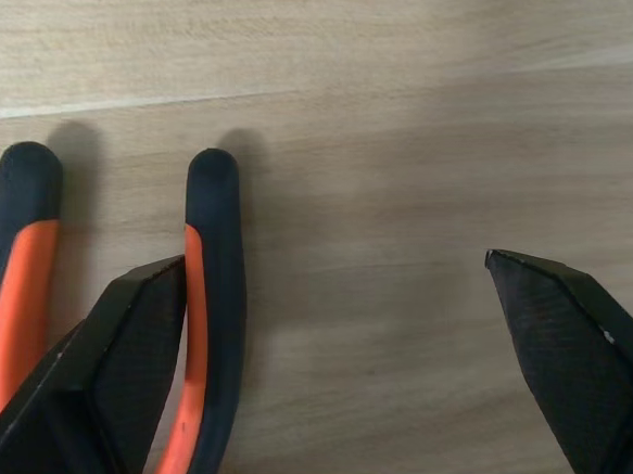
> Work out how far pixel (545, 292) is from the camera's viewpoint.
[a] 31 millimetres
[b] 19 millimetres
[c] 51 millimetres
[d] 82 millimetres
d
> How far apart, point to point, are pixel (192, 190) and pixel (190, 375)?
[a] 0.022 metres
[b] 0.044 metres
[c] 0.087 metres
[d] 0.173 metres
b
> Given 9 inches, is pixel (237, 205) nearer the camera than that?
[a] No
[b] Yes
b
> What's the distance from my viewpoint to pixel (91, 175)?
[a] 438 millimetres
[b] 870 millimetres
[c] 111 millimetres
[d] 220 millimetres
c
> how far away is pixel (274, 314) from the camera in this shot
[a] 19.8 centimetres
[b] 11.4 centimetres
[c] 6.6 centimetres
b
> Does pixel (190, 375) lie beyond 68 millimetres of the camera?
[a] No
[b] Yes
b
